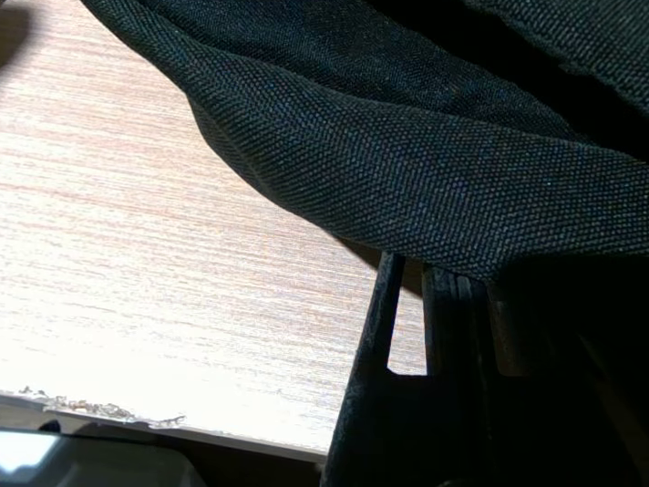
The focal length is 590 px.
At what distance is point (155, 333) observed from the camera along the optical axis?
211 millimetres

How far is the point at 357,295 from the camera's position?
21.2cm

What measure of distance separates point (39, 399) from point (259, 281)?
0.08 meters

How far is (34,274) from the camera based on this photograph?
217mm

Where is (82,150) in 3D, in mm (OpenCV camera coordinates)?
(-89, -35, 229)

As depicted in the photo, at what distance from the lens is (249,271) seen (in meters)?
0.22

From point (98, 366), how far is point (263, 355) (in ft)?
0.18

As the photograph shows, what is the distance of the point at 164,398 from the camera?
20.5 centimetres

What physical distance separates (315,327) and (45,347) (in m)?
0.09

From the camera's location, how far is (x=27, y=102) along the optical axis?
23.5 cm

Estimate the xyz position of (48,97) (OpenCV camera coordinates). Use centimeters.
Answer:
(-10.5, -5.6, 23.6)

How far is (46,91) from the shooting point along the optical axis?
0.776 feet

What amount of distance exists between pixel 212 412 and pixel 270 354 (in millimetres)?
26

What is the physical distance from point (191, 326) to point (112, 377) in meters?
0.03

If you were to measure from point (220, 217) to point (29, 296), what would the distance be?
0.226 ft

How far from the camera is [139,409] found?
205 mm

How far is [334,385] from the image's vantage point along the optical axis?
20.4 cm

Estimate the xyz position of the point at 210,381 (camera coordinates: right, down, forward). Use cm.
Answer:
(-3.8, 4.6, 20.6)
